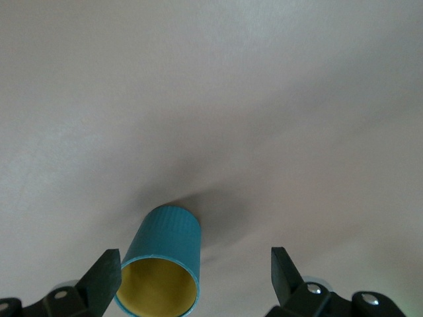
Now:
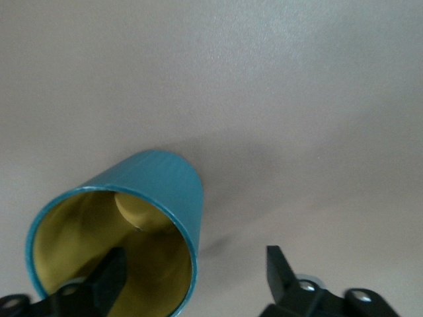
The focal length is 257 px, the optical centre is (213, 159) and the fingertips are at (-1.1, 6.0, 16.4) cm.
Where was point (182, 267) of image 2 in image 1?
[191, 282]
